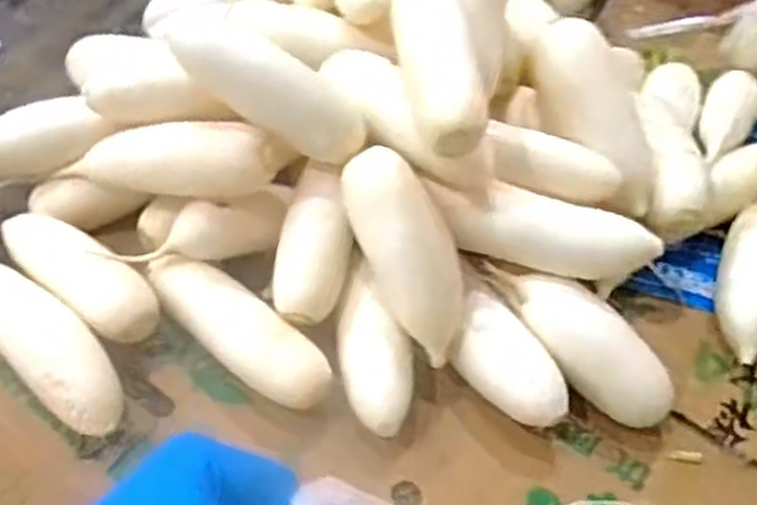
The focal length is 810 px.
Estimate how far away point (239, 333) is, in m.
0.641
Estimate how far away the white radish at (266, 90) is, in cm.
60.1
